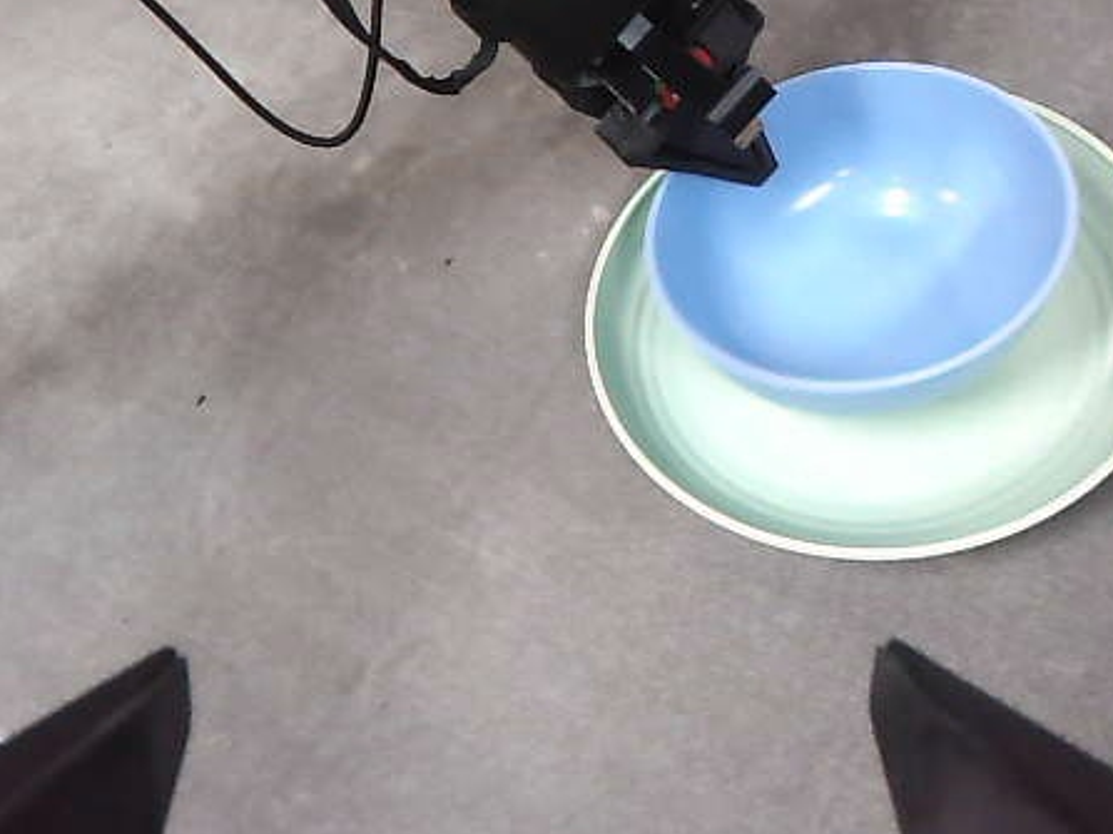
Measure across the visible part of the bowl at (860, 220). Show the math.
Real span ≈ 13.1 cm
Edges: (718, 362), (1026, 110)
Apparent span = √((1026 - 718)² + (362 - 110)²) = 398 px
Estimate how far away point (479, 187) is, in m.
0.498
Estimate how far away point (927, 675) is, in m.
0.111
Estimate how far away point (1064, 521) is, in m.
0.363
